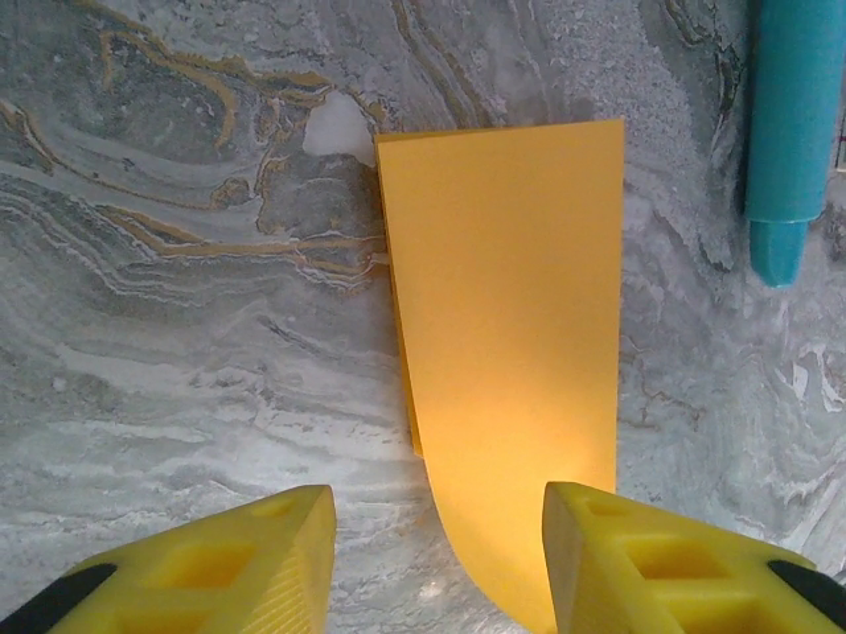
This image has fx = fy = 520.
1. Is the gripper more to the left than the paper at pixel (504, 218) is? Write 1 for yes and 0 for no.
1
2. What's the distance between the gripper's fingertips and the teal pen-like tube at pixel (797, 69)? Use mm. No need to be exact.
Looks like 256 mm.
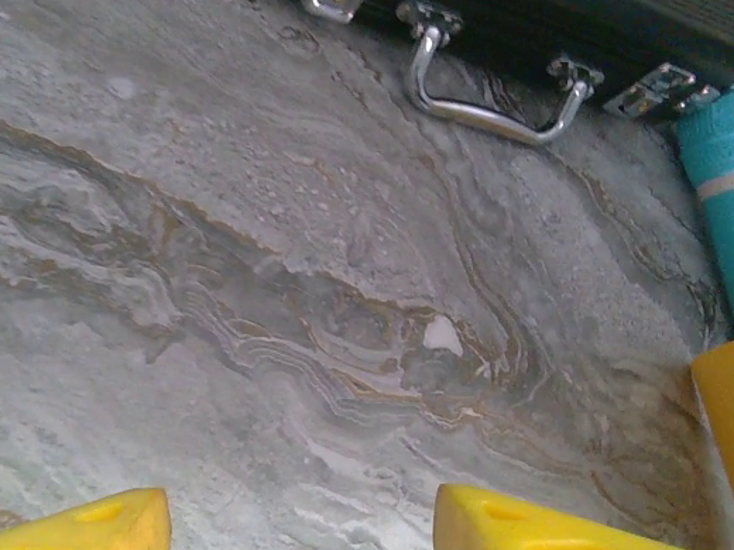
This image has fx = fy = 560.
3. Is the gripper more to the left than the teal tube at pixel (706, 133) is? Write 1 for yes and 0 for no.
1
